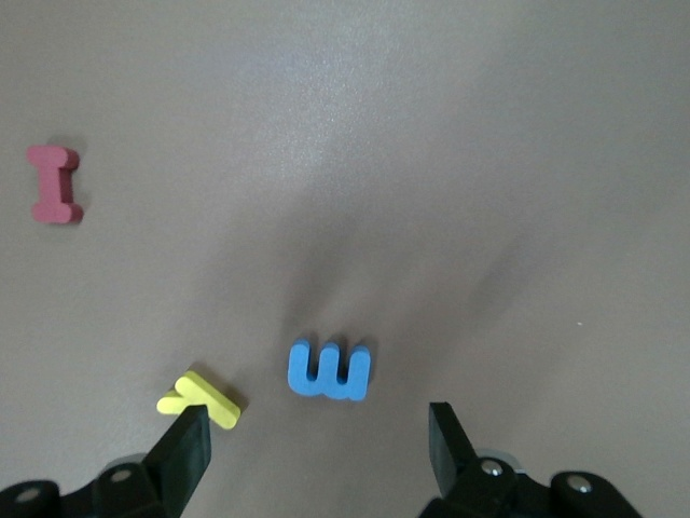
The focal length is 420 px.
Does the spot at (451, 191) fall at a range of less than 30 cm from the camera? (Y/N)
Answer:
Y.
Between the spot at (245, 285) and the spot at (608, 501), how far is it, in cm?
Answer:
Roughly 15.1 cm.
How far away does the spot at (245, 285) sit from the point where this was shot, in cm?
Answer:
Roughly 19.2 cm.
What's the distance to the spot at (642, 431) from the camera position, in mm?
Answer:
Roughly 206 mm.
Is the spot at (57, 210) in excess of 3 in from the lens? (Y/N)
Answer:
Y.
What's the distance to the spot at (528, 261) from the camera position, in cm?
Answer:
Roughly 19.3 cm.
